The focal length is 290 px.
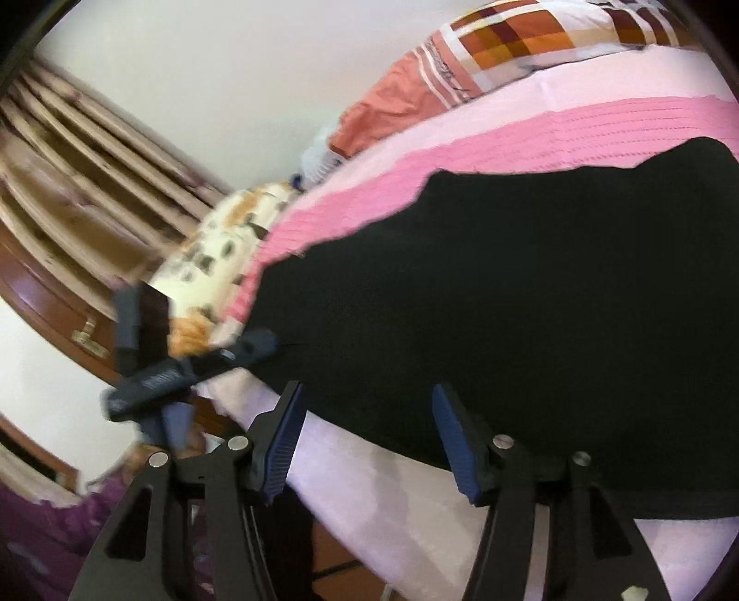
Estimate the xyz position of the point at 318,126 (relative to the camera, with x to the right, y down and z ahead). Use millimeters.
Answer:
(-138, -528, 664)

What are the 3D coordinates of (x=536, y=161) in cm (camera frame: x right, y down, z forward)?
(14.5, -13.2, 18.6)

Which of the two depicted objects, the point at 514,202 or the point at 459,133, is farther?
the point at 459,133

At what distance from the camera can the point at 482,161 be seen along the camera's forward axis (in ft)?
0.790

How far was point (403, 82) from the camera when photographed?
15.16 inches

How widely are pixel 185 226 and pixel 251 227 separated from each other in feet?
1.704

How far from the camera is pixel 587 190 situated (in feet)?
0.418

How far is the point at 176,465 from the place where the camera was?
0.216 ft

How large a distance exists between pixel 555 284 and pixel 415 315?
91 mm

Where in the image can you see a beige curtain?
(82, 222)

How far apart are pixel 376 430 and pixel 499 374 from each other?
83 millimetres

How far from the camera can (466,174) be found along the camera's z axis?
21.6 centimetres

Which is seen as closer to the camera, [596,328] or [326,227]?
[596,328]

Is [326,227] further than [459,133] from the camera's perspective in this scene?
Yes

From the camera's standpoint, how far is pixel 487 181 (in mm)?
195

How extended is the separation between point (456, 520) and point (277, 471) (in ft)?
0.294

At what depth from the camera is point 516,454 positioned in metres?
0.069

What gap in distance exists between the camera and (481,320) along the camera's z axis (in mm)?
150
